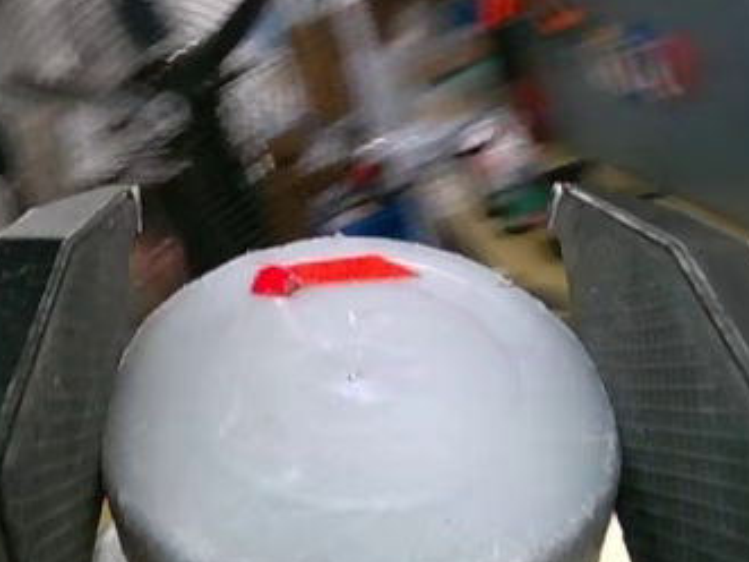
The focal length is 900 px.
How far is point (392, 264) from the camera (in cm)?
9.6
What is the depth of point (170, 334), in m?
0.09
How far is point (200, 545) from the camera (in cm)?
7.0
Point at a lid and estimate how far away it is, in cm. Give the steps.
Location: (360, 488)
Edges: (105, 465), (618, 465)
Apparent size = 618 - 105 = 513 px
True size ≈ 4.5 cm
Depth = focal length × true size / apparent size = 900 × 4.5 / 513 = 7.9 cm
